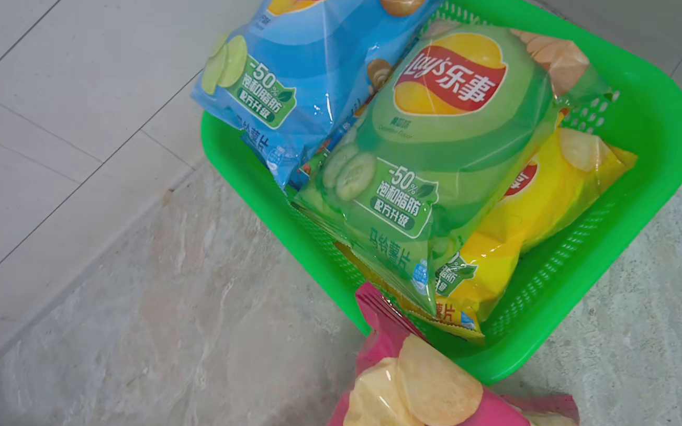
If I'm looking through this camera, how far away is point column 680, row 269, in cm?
26.6
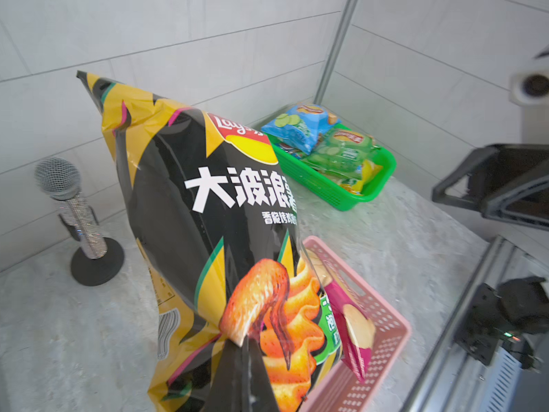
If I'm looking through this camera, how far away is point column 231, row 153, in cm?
12.0
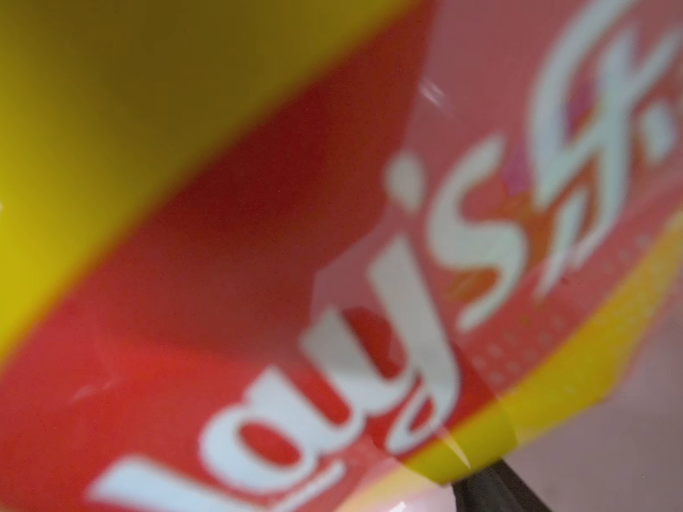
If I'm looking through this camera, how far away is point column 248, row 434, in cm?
4.9
